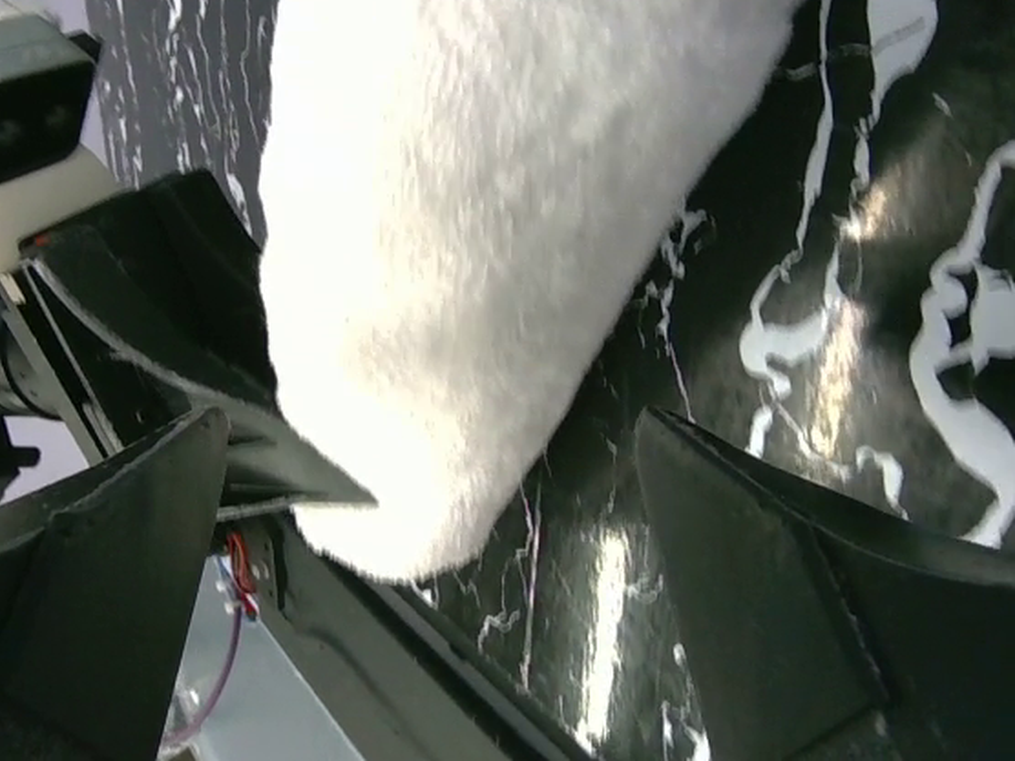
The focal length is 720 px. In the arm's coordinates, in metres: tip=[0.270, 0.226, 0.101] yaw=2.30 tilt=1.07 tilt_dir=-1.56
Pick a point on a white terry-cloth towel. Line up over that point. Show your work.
White terry-cloth towel: at (517, 66)
Going straight down, the gripper lands at: (576, 382)
Gap right in the picture: about 0.014 m (measured parallel to the ground, though from here the point appears left of the landing spot)
Gap up in the picture: about 0.070 m
Picture right, in the arm's axes = (cos(yaw), sin(yaw)) = (cos(2.30), sin(2.30)) = (-0.666, 0.746)
Picture up, in the arm's axes = (-sin(yaw), cos(yaw)) = (-0.746, -0.666)
Move = gap right * picture right + gap up * picture up = 0.014 * (-0.666, 0.746) + 0.070 * (-0.746, -0.666) = (-0.062, -0.036) m
New position = tip + move = (0.270, 0.226) + (-0.062, -0.036) = (0.208, 0.190) m
Distance to move = sqrt((-0.062)^2 + (-0.036)^2) = 0.072 m
Lined up already (within 0.02 m)? 0.072 >= 0.02, so no
